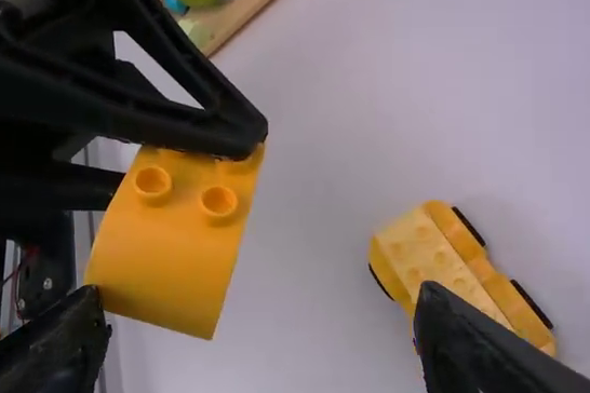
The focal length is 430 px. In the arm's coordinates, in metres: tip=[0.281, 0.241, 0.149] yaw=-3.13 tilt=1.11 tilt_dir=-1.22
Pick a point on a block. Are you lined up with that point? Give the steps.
Block: at (175, 229)
Going straight down, the gripper lands at: (453, 366)
Gap right in the picture ≈ -0.010 m
Gap up in the picture ≈ 0.015 m
Picture right, in the arm's axes = (cos(yaw), sin(yaw)) = (cos(-3.13), sin(-3.13)) = (-1.000, -0.012)
Picture up, in the arm's axes = (-sin(yaw), cos(yaw)) = (0.012, -1.000)
Move = gap right × picture right + gap up × picture up = -0.010 × (-1.000, -0.012) + 0.015 × (0.012, -1.000) = (0.010, -0.015) m
New position = tip + move = (0.281, 0.241) + (0.010, -0.015) = (0.291, 0.226) m
Distance to move = √(0.010² + (-0.015)²) = 0.018 m
Lined up (within 0.02 m)? 0.018 < 0.02, so yes
